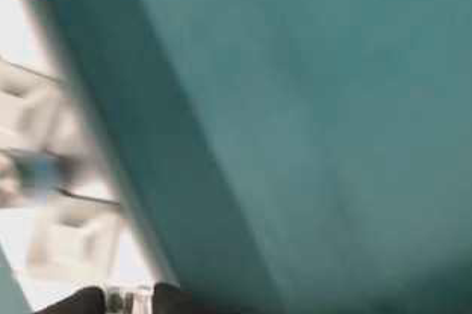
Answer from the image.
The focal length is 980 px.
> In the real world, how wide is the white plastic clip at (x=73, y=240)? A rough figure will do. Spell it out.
Two centimetres.
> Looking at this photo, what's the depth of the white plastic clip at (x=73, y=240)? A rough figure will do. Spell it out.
Twenty-one centimetres.
